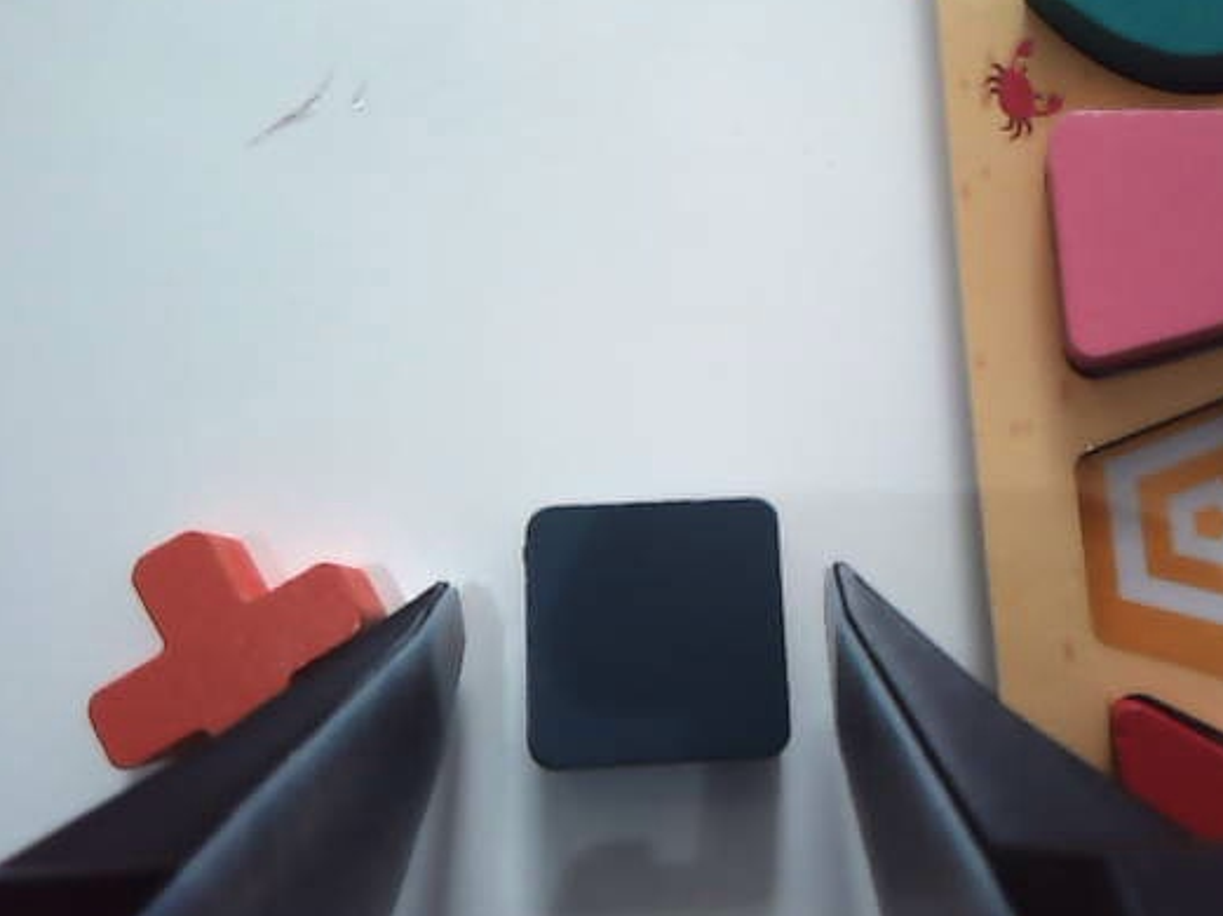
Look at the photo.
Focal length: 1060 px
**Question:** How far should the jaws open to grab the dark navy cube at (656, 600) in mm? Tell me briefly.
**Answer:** Best guess: 27 mm.

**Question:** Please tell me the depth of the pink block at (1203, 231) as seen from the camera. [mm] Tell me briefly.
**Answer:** 142 mm or so.

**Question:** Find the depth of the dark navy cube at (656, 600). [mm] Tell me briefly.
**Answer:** Maybe 115 mm.

